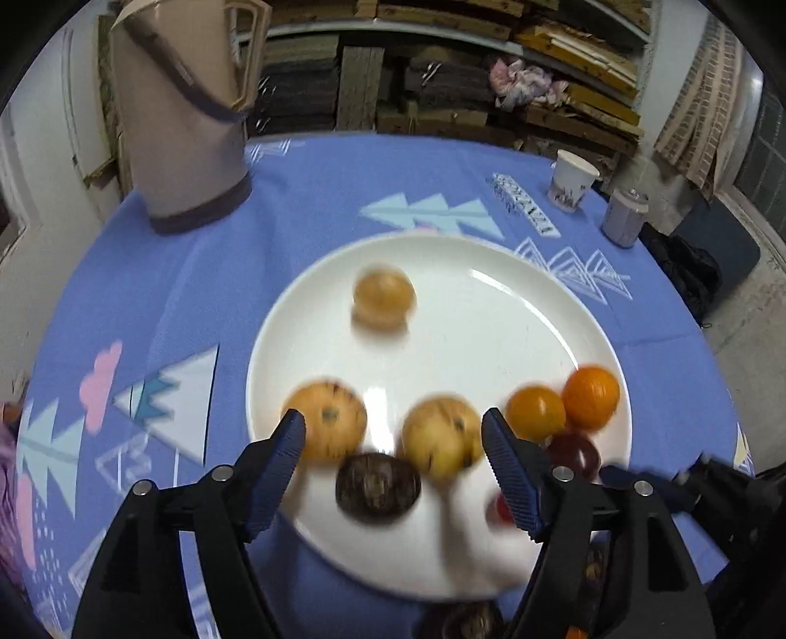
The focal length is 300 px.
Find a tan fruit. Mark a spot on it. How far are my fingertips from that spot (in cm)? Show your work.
Where the fingertips would meet: at (393, 413), depth ≈ 13.1 cm
Tan fruit: at (384, 301), depth ≈ 18.8 cm
Forward = object depth − fingertip depth = 18.8 − 13.1 = 5.7 cm
Right of the fingertips ≈ -0.6 cm
Down from the fingertips ≈ -5.5 cm
Distance = √(forward² + right² + down²) = √(5.7² + (-0.6)² + (-5.5)²) = 7.9 cm
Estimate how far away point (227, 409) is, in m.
0.178
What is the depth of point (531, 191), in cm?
41.0
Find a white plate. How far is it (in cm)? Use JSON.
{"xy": [491, 315], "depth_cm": 23.5}
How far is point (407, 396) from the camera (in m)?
0.191
